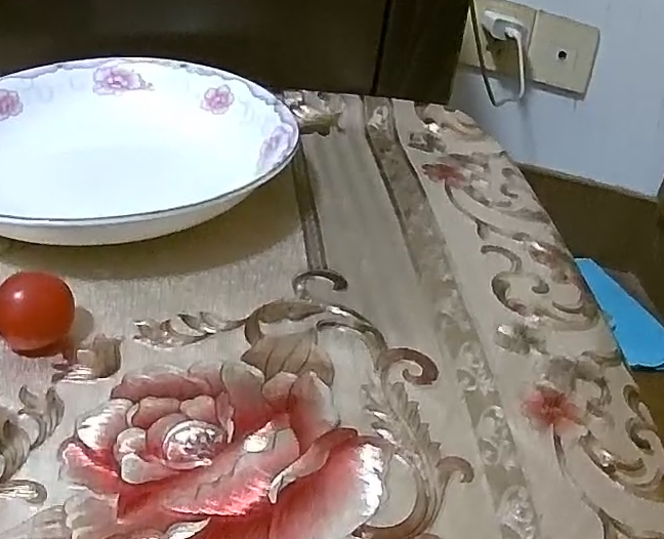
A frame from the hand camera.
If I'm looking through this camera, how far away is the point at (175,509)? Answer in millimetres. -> 205 millimetres
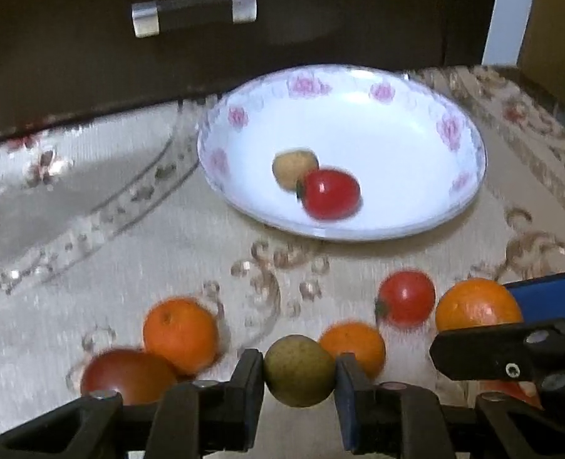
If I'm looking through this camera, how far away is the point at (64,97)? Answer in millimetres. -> 327 millimetres
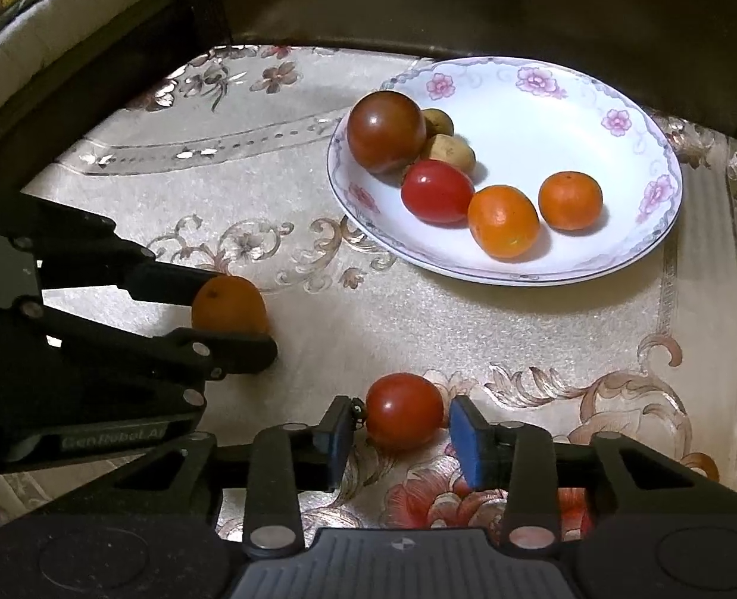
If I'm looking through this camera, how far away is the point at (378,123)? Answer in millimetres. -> 198 millimetres
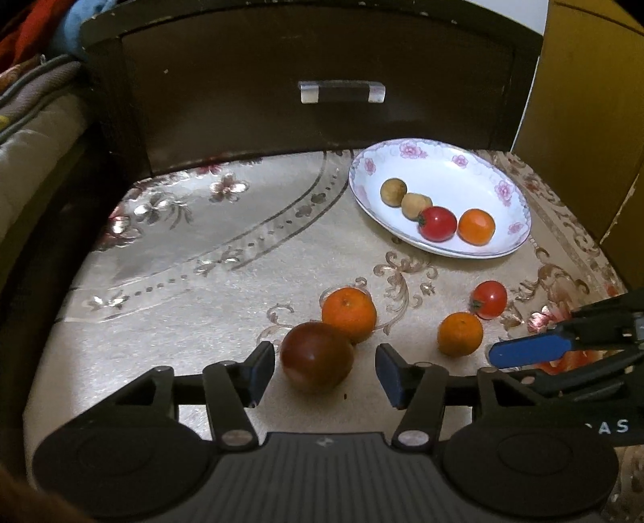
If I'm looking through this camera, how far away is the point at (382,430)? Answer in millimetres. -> 158 millimetres
